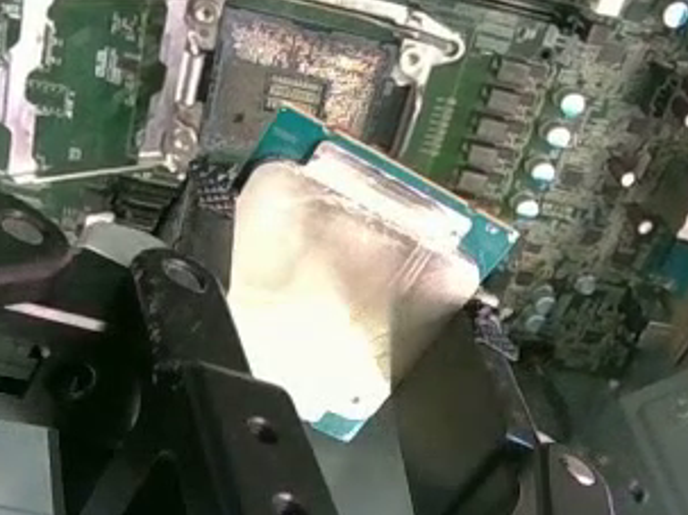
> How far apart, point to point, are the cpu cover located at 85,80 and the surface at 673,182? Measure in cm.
20.9
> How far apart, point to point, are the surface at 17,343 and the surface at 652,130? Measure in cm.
27.6
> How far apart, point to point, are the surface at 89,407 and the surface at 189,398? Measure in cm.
2.8
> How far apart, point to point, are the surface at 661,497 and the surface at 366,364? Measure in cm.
18.2
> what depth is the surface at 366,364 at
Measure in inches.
6.0
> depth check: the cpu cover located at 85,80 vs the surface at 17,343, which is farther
cpu cover located at 85,80
